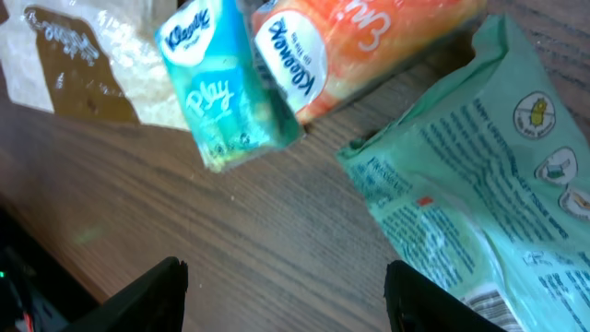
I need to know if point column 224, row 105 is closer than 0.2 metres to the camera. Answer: yes
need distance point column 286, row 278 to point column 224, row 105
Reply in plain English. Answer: Just about 0.111 metres.
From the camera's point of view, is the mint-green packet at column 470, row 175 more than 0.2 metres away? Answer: no
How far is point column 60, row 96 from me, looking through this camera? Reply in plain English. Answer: About 0.197 metres from the camera.
